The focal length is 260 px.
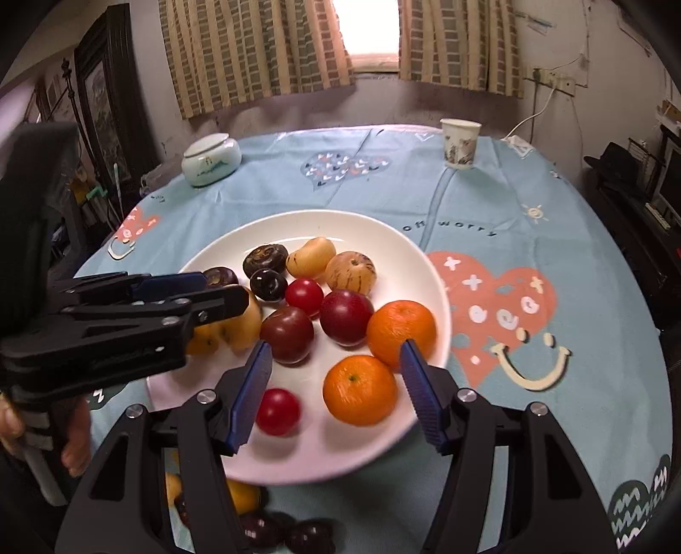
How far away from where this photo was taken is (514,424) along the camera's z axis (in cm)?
6.2

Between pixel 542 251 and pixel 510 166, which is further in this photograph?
pixel 510 166

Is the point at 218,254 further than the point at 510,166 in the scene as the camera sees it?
No

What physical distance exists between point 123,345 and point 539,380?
250 mm

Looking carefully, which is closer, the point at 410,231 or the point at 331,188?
the point at 410,231

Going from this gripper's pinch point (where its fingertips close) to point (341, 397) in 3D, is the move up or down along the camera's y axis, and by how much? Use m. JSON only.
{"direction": "down", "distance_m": 0.032}

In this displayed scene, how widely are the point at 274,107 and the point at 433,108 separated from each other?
0.694 m

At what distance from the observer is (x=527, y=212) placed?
0.276 meters

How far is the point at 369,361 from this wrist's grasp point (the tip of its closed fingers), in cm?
2.7

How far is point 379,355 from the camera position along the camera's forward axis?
0.519ft

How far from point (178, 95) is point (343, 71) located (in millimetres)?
834

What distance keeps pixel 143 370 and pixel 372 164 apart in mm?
443

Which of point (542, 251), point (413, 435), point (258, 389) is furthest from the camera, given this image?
point (542, 251)

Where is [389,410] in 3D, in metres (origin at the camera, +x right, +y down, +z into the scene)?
(0.031, 0.078, 0.139)

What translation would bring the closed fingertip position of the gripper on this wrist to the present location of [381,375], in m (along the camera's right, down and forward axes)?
(0.024, 0.018, 0.011)

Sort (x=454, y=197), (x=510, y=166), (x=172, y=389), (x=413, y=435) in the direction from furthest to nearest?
1. (x=510, y=166)
2. (x=454, y=197)
3. (x=172, y=389)
4. (x=413, y=435)

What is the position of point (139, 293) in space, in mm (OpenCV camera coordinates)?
(-132, 10, 138)

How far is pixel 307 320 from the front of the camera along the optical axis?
0.178 meters

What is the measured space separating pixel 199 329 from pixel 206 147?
42.2 centimetres

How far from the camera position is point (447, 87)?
29.49 inches

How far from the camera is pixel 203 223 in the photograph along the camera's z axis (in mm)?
363

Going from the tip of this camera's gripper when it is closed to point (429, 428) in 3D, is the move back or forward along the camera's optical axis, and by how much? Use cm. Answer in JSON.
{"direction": "back", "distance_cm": 5.5}

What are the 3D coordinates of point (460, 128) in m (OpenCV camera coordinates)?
(0.199, -0.242, 0.339)

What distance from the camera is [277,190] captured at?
40.1cm

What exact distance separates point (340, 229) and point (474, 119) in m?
0.976

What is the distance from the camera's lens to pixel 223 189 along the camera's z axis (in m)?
0.435

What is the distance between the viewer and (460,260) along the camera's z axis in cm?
24.5
